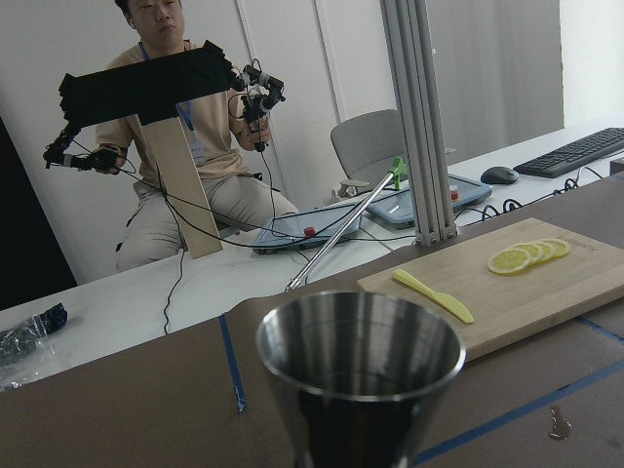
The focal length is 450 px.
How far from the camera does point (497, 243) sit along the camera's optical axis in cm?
71.6

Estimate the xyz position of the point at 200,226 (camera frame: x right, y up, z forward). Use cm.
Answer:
(-32.3, 2.8, 130.5)

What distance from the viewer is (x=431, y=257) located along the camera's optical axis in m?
0.72

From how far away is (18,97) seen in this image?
2.18 m

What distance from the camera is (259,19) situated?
2.45 meters

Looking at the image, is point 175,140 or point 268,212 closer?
point 175,140

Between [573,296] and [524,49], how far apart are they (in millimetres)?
2324

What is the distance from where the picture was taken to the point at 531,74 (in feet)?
8.02

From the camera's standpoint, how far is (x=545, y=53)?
2330 millimetres

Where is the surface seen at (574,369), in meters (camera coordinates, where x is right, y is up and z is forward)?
(0.268, -0.135, 0.461)

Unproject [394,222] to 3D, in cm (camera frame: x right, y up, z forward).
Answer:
(21.1, 3.5, 116.6)

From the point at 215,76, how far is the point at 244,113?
154 millimetres

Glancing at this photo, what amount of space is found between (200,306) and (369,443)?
864 mm

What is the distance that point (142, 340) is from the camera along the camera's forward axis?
3.112 ft

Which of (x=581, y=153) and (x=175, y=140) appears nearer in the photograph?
(x=175, y=140)

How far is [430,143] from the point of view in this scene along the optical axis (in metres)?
0.74

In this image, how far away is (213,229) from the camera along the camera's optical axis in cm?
131.9

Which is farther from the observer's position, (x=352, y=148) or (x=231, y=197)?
(x=352, y=148)

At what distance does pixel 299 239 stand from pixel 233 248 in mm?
249

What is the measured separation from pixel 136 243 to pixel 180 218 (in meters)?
0.28

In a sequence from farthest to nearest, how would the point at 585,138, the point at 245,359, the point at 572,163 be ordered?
the point at 585,138 > the point at 572,163 > the point at 245,359

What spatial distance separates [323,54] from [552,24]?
118.7cm

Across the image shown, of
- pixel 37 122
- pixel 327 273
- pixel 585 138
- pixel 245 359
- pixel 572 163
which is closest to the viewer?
pixel 245 359
